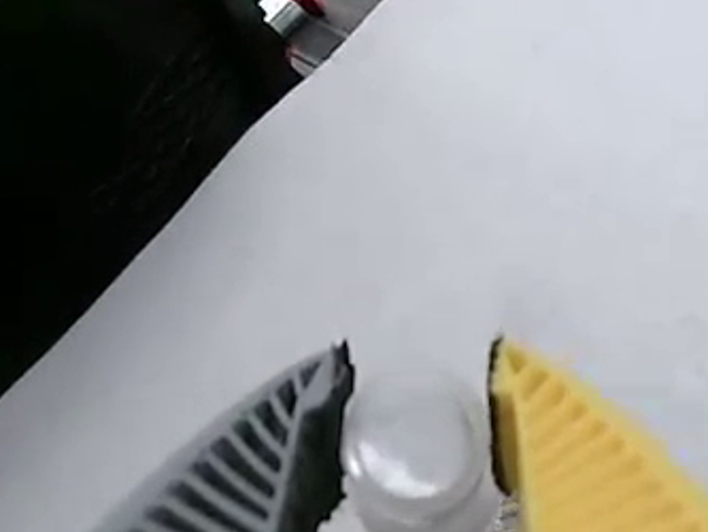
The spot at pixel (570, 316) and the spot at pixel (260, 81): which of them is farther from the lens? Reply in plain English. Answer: As for the spot at pixel (570, 316) and the spot at pixel (260, 81), the farther away is the spot at pixel (260, 81).
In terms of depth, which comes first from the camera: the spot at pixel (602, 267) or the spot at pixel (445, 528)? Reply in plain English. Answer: Measured from the camera, the closer of the spot at pixel (602, 267) and the spot at pixel (445, 528) is the spot at pixel (445, 528).
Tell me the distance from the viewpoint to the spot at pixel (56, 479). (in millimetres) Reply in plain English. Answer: The camera's distance to the spot at pixel (56, 479) comes out to 475 mm.
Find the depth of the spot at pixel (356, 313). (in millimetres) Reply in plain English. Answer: The spot at pixel (356, 313) sits 471 mm from the camera.
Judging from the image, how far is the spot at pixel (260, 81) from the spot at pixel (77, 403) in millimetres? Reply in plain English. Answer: The spot at pixel (77, 403) lies at a distance from the spot at pixel (260, 81) of about 278 mm.
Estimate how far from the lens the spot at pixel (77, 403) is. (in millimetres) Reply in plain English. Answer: Along the camera's viewing axis, the spot at pixel (77, 403) is 495 mm out.
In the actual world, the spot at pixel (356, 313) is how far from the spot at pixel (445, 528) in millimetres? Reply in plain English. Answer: Going straight from the spot at pixel (356, 313) to the spot at pixel (445, 528) covers 344 mm.
